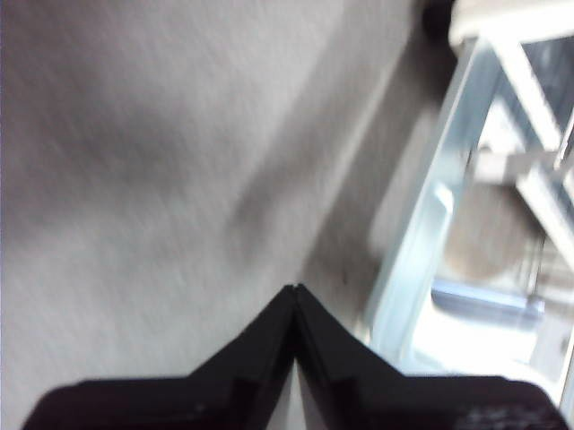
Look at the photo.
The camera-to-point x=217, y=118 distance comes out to 153 millimetres.
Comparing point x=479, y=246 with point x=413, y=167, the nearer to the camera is point x=413, y=167.
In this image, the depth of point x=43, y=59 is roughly 117 millimetres.
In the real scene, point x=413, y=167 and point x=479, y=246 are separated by 102 millimetres, point to point.
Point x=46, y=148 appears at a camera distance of 120 millimetres.
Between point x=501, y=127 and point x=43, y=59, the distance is 211 millimetres.
